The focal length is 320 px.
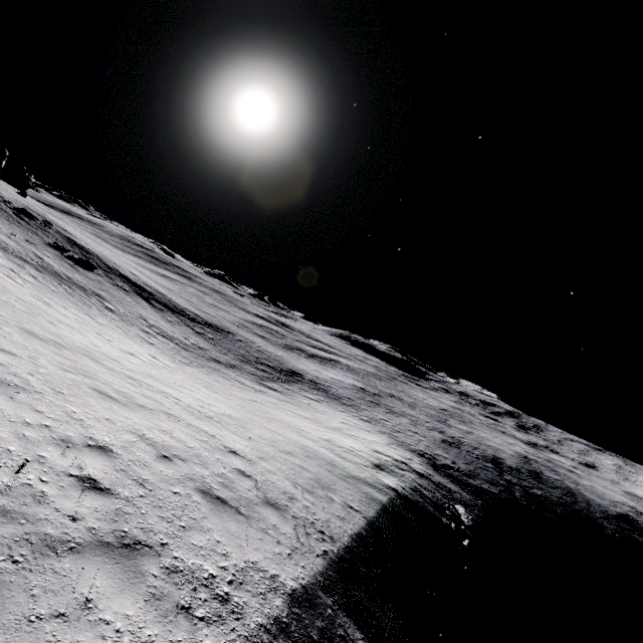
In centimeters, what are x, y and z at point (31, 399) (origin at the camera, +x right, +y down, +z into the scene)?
(-517, 139, 574)

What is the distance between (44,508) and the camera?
146 inches

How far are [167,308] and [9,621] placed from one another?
4339cm

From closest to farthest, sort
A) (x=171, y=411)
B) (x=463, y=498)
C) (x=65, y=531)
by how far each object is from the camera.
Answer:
(x=65, y=531) < (x=171, y=411) < (x=463, y=498)

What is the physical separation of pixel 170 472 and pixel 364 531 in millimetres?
6584

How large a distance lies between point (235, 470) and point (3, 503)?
510cm

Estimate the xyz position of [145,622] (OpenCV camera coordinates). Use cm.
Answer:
(-177, 302, 322)

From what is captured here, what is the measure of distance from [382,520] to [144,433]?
941cm

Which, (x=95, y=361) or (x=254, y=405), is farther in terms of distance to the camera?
(x=254, y=405)

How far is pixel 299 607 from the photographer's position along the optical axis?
5.01m

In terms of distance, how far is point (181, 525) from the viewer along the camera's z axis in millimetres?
4918

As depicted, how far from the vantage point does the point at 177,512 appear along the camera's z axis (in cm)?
514

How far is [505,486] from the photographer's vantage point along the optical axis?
129 feet

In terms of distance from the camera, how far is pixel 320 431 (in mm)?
23109

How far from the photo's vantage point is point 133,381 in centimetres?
1099

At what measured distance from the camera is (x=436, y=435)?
1873 inches

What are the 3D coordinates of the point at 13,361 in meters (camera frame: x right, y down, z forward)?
(-6.66, 0.86, 6.96)

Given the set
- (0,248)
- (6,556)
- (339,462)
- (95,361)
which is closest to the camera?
(6,556)

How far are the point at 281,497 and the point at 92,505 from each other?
4981mm

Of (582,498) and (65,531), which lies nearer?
(65,531)

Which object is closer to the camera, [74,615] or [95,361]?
[74,615]

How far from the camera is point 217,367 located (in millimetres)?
30453

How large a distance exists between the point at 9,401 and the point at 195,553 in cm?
393
